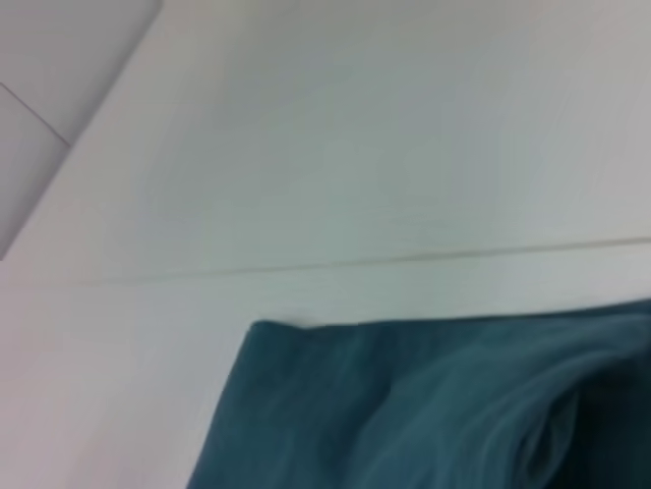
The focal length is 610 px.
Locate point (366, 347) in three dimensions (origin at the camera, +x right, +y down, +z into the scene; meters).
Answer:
(0.021, 0.061, 0.371)

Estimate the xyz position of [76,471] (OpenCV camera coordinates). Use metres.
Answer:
(-0.181, 0.159, 0.442)

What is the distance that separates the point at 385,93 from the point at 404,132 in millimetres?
64

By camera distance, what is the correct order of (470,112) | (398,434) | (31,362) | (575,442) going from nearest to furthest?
(575,442)
(398,434)
(470,112)
(31,362)

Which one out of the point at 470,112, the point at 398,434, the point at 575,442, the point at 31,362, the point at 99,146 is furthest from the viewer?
the point at 99,146

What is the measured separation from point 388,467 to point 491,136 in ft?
0.763

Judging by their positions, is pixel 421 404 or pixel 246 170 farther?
pixel 246 170

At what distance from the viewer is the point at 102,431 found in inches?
17.86

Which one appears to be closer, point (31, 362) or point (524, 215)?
point (524, 215)

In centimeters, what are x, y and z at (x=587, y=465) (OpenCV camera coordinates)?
(11.0, 9.4, 26.8)

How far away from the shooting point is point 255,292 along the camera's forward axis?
1.495 ft

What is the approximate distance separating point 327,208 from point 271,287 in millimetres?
76

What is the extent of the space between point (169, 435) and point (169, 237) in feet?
0.680

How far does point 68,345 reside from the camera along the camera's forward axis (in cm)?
54.7

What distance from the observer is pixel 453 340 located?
0.343 metres

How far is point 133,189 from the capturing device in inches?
26.13

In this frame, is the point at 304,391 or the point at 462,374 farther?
the point at 304,391

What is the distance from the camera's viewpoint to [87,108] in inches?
34.07

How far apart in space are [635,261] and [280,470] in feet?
0.726

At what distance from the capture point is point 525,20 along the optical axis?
48.2 cm

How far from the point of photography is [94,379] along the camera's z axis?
49.6 cm

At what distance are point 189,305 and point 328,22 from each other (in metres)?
0.349

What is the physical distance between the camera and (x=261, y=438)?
1.217ft
